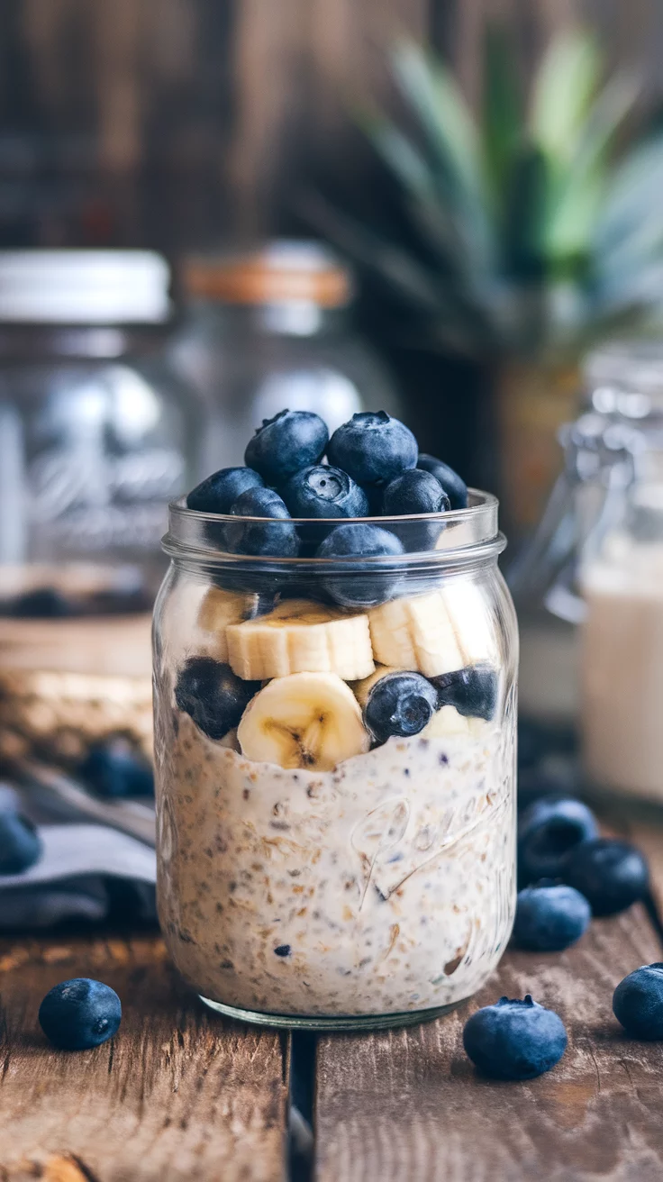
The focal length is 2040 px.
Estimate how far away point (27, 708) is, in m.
0.571
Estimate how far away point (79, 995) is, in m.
0.412
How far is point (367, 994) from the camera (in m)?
0.412
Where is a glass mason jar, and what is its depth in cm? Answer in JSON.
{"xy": [333, 769], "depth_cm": 40.4}
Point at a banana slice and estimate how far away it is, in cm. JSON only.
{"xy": [302, 643], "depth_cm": 39.8}
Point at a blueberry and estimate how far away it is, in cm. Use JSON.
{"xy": [514, 1039], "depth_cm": 39.7}
